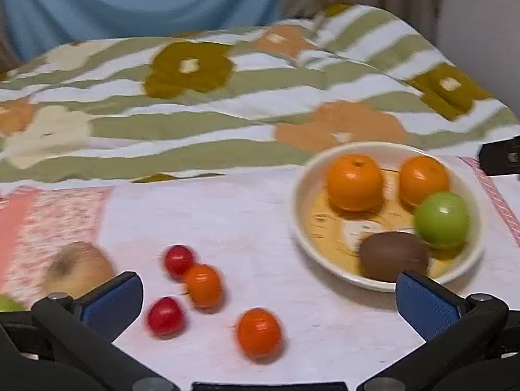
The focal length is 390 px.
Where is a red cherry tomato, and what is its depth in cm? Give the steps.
Location: (165, 317)
Endpoints: (156, 301), (173, 334)
Size in the image = sqrt((173 - 156)^2 + (334 - 301)^2) = 37 px
Actual size: about 3.0 cm
Distance = focal length * actual size / size in the image = 390 * 3.0 / 37 = 31.6 cm
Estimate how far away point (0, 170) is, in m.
0.794
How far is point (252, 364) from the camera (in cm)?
28.8
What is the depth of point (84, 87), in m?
1.018
